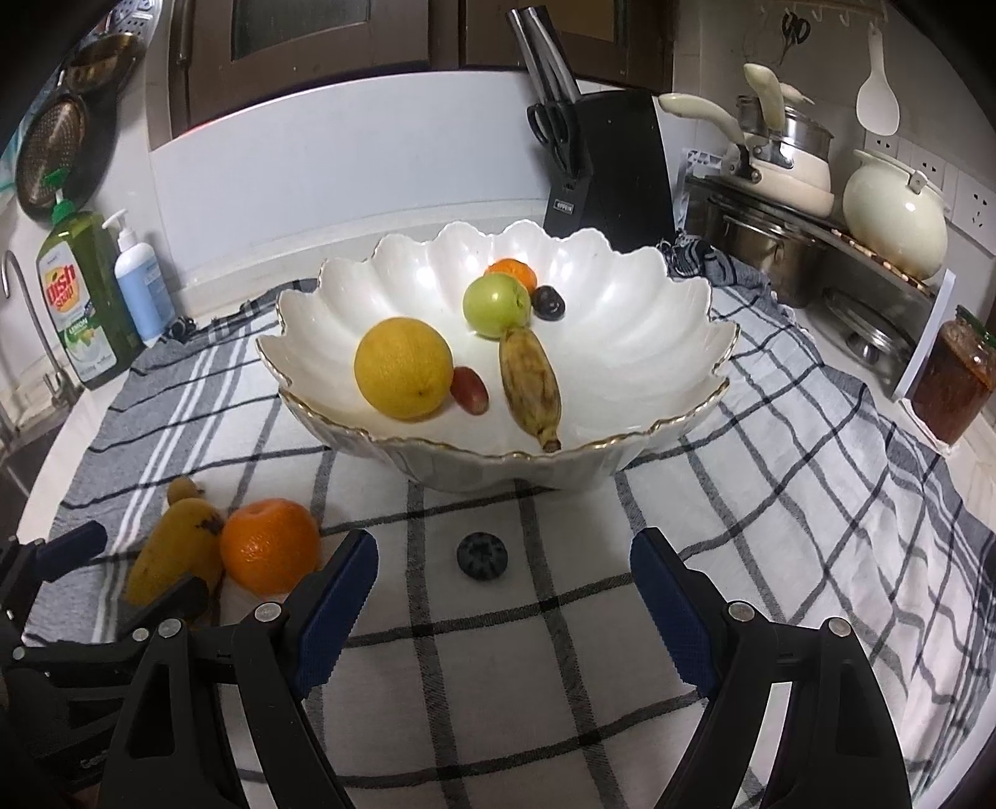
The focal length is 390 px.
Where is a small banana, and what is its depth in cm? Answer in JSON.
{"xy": [531, 386], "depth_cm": 20.3}
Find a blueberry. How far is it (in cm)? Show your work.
Location: (483, 556)
Opposite edges: (456, 556), (508, 556)
Size in pixels = 508 − 456 = 52 px
True size ≈ 2.2 cm
Depth = focal length × true size / size in pixels = 390 × 2.2 / 52 = 16.5 cm
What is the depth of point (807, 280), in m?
0.368
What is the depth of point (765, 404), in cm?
24.5
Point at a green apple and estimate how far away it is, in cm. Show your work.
Location: (497, 307)
Opposite edges: (465, 320), (525, 289)
Size in pixels = √((525 − 465)² + (320 − 289)²) = 68 px
True size ≈ 4.8 cm
Depth = focal length × true size / size in pixels = 390 × 4.8 / 68 = 27.5 cm
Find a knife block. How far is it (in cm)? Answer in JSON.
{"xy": [607, 168], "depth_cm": 33.8}
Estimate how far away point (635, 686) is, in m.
0.121
